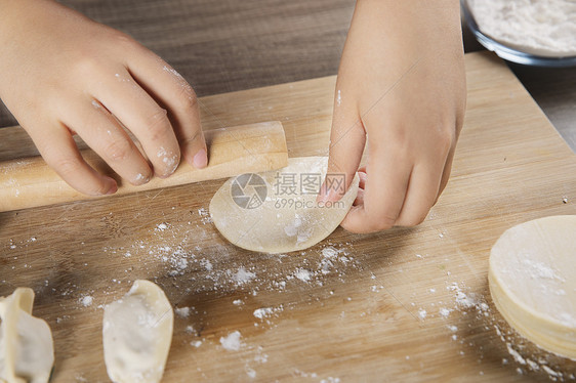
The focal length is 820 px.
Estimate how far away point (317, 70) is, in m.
0.583
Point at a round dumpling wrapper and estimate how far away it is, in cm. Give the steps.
Location: (281, 207)
Opposite edges: (212, 219), (357, 192)
Apparent size = sqrt((357 - 212)**2 + (219 - 192)**2) = 147 px
Real size ~ 8.3 cm
Depth = focal length * real size / apparent size = 820 * 8.3 / 147 = 46.3 cm
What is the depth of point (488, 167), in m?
0.488
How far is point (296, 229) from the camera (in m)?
0.454
